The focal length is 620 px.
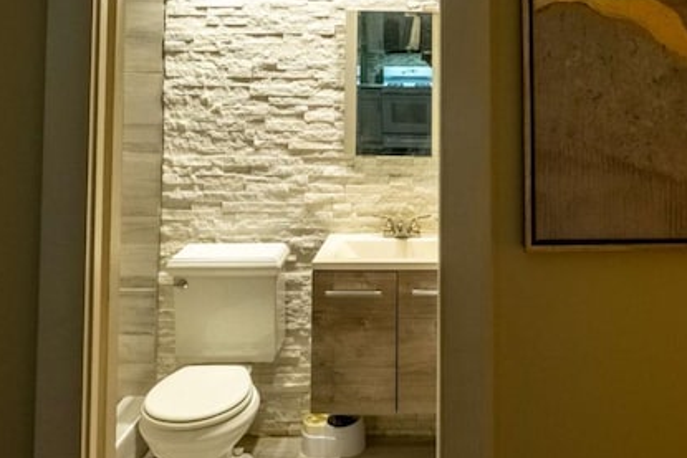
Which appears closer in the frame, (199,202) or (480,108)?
(480,108)

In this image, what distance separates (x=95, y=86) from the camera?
1344 millimetres

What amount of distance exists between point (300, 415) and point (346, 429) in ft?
0.93

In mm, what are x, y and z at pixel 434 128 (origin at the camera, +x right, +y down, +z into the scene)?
(431, -478, 2857)

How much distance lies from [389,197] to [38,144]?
1.80 metres

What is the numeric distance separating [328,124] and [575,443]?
6.33 ft

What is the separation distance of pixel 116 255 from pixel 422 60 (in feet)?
6.04

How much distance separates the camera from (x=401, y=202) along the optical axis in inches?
115

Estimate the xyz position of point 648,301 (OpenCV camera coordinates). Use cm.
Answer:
(67, 16, 133)

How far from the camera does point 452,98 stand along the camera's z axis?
1.29 m

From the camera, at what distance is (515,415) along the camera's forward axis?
1.36m

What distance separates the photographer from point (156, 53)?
2899 millimetres

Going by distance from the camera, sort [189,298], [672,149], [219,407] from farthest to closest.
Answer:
1. [189,298]
2. [219,407]
3. [672,149]

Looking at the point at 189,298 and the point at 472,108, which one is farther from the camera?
the point at 189,298

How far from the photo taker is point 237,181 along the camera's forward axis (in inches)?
117

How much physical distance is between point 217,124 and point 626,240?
2.11 m

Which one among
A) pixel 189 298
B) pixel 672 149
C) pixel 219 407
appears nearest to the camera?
pixel 672 149

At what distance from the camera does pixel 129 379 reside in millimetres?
2876

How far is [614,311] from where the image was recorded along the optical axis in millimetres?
1339

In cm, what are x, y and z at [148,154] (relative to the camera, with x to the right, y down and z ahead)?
(-90, -35, 290)

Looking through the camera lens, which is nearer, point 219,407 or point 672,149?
point 672,149

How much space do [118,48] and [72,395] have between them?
0.77 meters

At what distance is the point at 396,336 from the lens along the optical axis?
2433 mm
